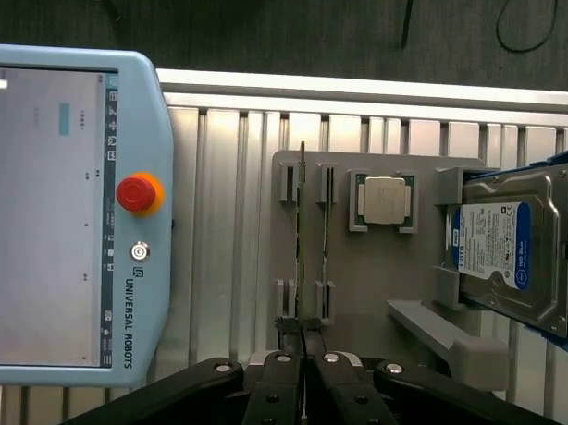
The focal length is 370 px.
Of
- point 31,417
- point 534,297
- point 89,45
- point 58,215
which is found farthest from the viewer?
point 89,45

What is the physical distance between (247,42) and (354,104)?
3.227ft

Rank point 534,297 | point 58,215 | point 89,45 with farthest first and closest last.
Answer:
point 89,45, point 58,215, point 534,297

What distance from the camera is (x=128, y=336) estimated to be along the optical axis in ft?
1.039

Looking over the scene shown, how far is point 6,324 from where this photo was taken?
0.318 m

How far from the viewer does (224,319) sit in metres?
0.353

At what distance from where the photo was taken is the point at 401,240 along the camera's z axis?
352 mm

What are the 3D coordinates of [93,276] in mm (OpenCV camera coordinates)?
(-168, 57, 319)

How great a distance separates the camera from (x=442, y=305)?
1.155ft

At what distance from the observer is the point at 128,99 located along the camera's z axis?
31.2cm

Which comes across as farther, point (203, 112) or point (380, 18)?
point (380, 18)

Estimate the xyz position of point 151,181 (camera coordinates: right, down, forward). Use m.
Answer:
(-0.113, -0.026, 0.309)

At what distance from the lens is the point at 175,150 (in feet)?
1.156

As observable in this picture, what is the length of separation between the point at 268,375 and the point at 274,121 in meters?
0.293

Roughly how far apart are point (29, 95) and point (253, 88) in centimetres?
19.7

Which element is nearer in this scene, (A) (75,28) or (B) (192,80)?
(B) (192,80)

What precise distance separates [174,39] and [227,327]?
113.1cm

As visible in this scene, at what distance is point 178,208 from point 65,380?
18.0cm

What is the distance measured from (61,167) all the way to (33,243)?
0.072m

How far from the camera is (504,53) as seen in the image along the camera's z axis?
125.1 cm

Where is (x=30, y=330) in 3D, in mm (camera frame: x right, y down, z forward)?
(-226, 105, 319)

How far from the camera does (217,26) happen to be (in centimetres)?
120.6

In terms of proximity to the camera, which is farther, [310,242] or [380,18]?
[380,18]
